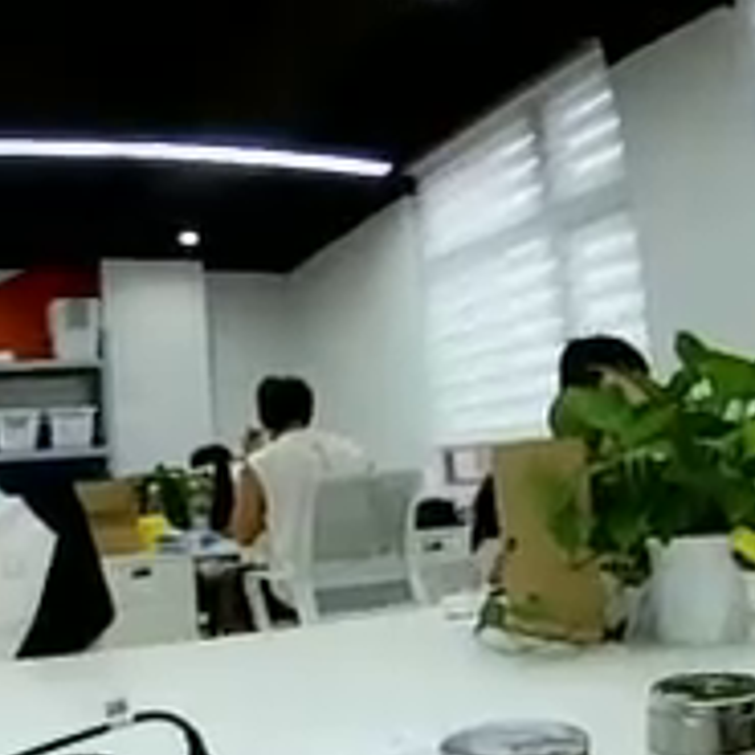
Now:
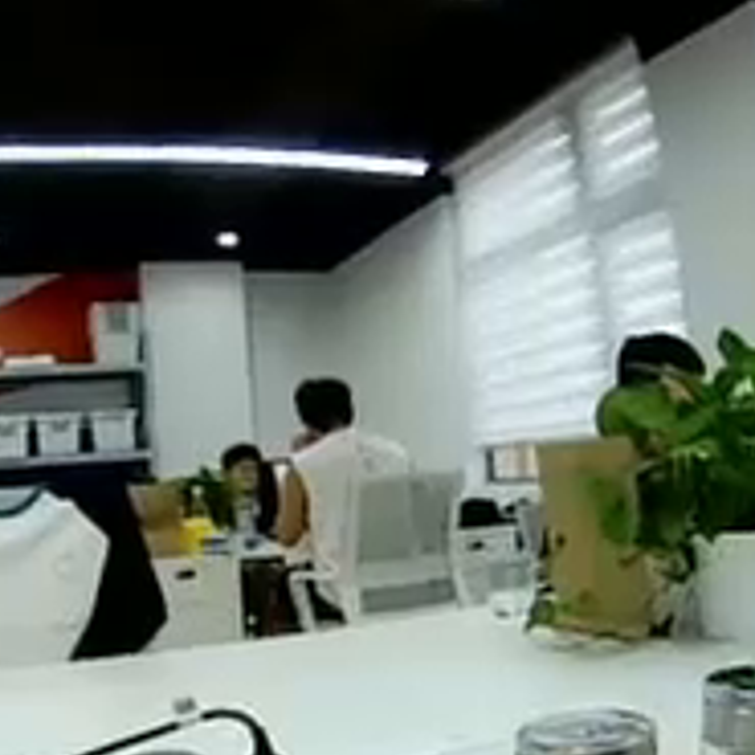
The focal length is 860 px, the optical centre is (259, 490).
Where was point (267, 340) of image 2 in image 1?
[227, 339]
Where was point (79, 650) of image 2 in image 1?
[24, 649]
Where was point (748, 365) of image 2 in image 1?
[707, 367]
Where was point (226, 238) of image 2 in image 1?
[186, 237]
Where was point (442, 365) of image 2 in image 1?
[402, 365]
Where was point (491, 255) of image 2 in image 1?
[453, 255]
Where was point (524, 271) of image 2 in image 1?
[486, 271]
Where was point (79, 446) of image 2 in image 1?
[37, 443]
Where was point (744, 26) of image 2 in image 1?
[713, 31]
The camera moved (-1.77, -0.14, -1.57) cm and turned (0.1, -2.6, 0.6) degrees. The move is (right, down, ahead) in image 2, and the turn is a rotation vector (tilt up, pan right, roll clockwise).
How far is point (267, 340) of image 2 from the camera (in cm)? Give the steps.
Match in image 1: (227, 339)
Lens distortion: small
With the camera's turn undone = (227, 339) rotated by (-0.1, 2.6, -0.6) degrees = (264, 341)
Parallax in x = 264 − 267 = -3 px, too small to triangulate
Estimated depth ≈ 565.4 cm
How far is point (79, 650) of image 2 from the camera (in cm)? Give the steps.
Match in image 1: (24, 649)
Lens distortion: too large to triangulate
Estimated depth ≈ 122.0 cm
